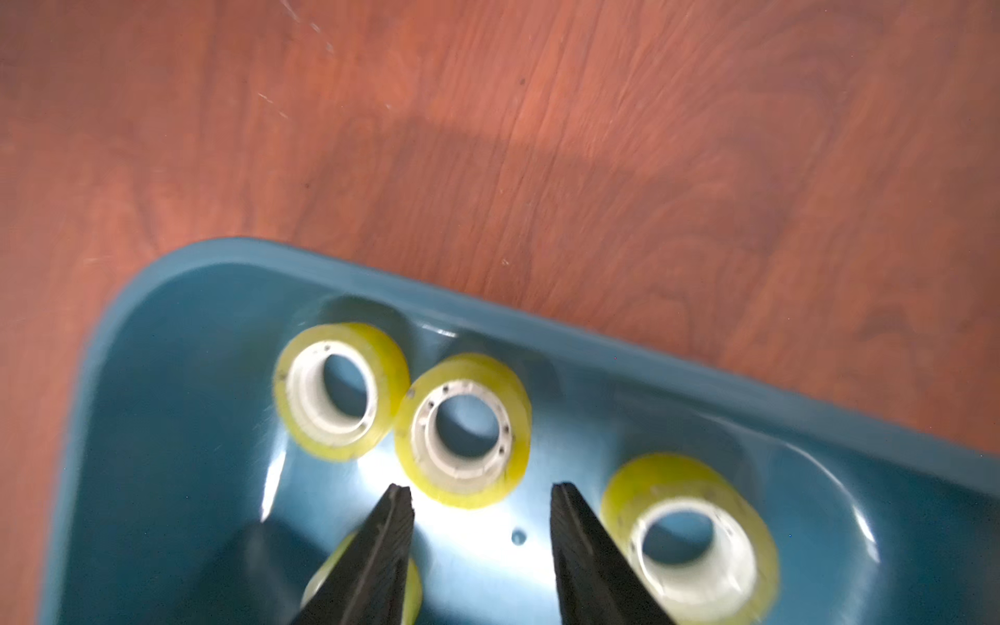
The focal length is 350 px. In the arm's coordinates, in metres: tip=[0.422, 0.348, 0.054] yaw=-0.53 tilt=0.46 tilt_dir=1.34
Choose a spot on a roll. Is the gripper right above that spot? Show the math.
Roll: pixel (331, 435)
Where the gripper would land: (500, 468)
Offset right in the image ≈ -0.063 m
Offset up in the image ≈ 0.005 m
Image right, in the arm's axes = (cos(yaw), sin(yaw)) = (cos(-0.53), sin(-0.53)) = (0.863, -0.506)
Image up, in the arm's axes = (-sin(yaw), cos(yaw)) = (0.506, 0.863)
Move = offset right × image right + offset up × image up = -0.063 × (0.863, -0.506) + 0.005 × (0.506, 0.863) = (-0.052, 0.036) m
Goal = tip + move = (0.422, 0.348) + (-0.052, 0.036) = (0.370, 0.384) m
Length of the move = √((-0.052)² + 0.036²) = 0.063 m
Lined up (within 0.02 m)? 0.063 ≥ 0.02, so no
